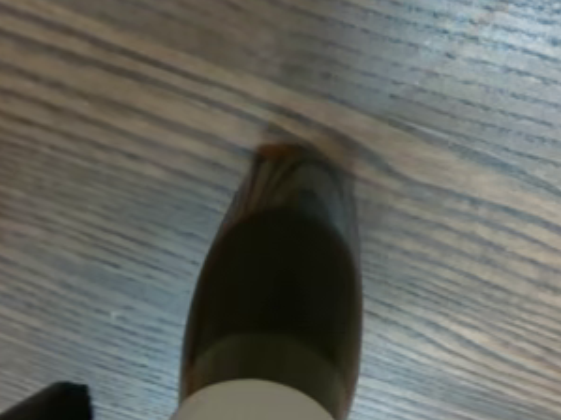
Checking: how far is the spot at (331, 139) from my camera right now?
16.7 centimetres
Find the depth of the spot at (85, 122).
17.3 centimetres
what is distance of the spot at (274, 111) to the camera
16.6 centimetres
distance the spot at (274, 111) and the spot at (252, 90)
0.8 centimetres
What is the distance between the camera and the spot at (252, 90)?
16.5 centimetres
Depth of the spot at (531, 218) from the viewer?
16.9 centimetres
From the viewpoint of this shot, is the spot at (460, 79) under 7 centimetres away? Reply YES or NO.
NO
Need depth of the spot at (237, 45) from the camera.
16.1 centimetres
